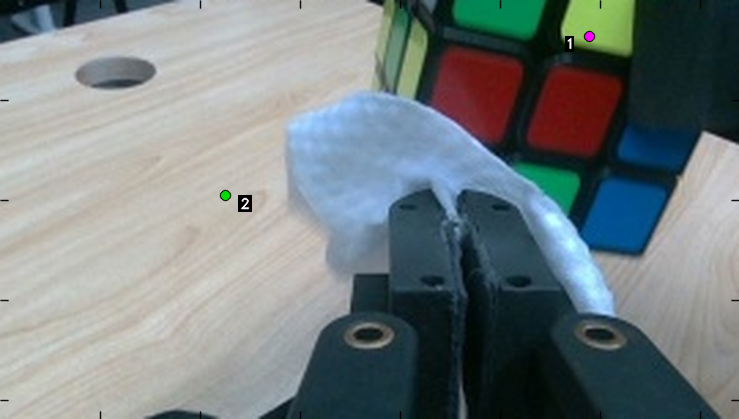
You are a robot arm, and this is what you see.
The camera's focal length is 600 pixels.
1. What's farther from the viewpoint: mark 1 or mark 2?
mark 2
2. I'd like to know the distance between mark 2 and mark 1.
23.9cm
